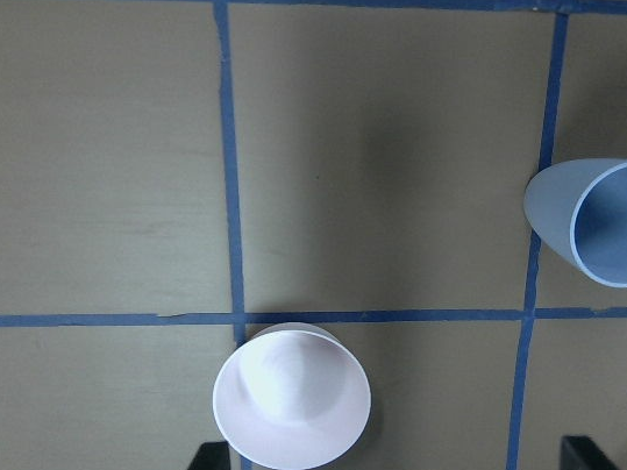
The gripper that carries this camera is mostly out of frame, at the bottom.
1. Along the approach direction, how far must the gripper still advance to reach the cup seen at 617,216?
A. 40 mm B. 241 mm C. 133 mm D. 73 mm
B. 241 mm
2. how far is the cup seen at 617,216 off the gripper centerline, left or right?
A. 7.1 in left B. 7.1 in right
B. 7.1 in right
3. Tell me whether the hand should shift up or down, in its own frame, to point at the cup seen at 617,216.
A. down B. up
B. up
